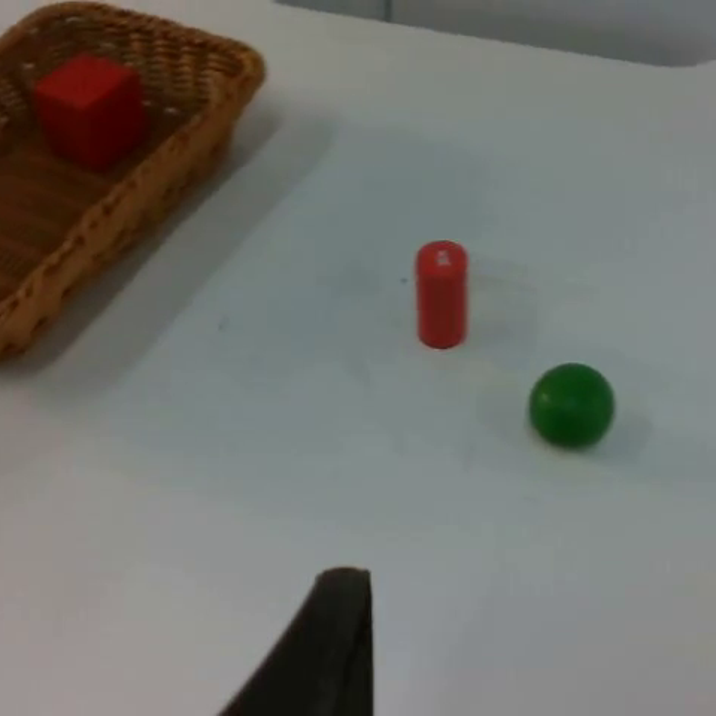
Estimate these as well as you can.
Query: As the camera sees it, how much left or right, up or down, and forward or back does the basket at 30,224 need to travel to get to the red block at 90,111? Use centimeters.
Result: right by 4.0, then up by 7.1, then back by 0.6
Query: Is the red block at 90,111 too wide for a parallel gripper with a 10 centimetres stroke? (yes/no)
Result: No
